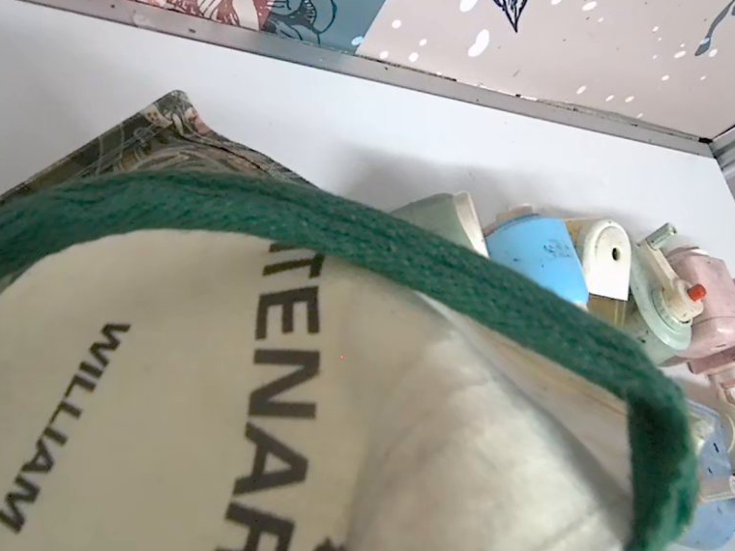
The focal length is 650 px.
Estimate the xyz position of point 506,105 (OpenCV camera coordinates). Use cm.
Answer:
(13.4, -15.6, 62.1)

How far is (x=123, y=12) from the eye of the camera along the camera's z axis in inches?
16.31

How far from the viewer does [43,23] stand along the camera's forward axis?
0.369 m

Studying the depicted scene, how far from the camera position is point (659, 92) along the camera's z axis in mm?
718

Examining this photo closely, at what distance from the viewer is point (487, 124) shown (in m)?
0.574

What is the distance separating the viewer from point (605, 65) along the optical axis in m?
0.649

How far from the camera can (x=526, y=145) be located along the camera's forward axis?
0.594 meters

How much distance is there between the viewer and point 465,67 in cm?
59.8

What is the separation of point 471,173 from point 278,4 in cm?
19.9

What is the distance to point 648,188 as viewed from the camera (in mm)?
683

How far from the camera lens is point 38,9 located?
1.217ft

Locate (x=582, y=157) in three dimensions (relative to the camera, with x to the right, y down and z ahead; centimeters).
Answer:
(21.1, -11.2, 63.9)

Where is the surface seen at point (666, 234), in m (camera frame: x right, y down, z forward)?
(0.219, -0.030, 0.483)
